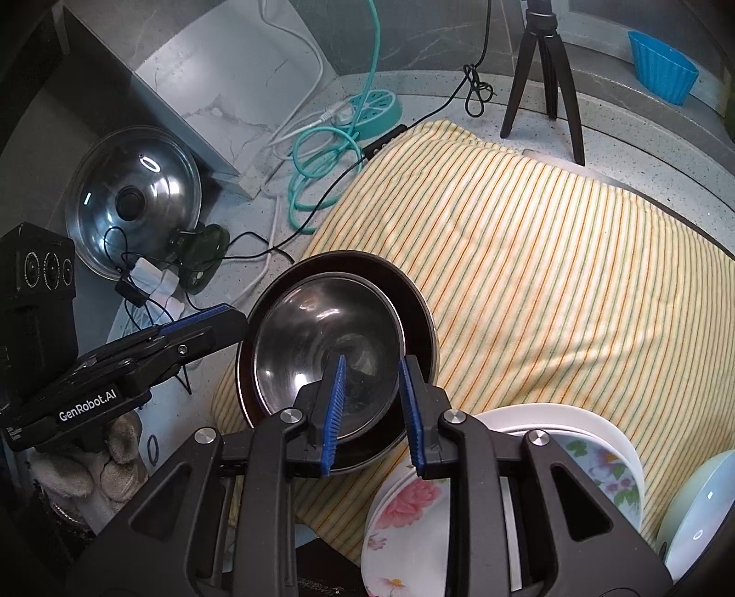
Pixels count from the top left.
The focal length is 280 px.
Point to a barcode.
not found
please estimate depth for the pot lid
0.354 m
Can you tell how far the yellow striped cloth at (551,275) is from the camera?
0.187 m
